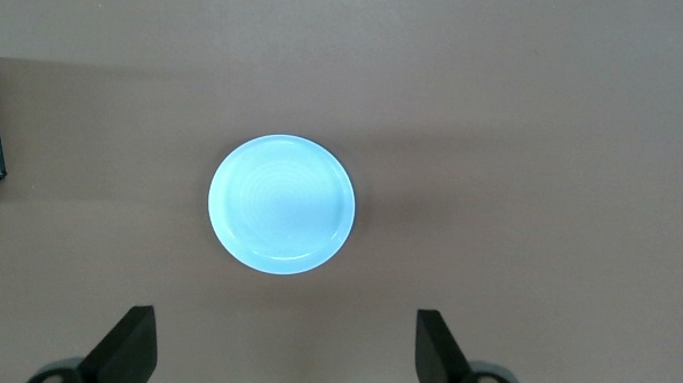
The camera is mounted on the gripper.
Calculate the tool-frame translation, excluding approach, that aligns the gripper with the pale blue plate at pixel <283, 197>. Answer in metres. left: 0.033m, then down: 0.036m
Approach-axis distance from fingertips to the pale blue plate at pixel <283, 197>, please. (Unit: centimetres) 40.8cm
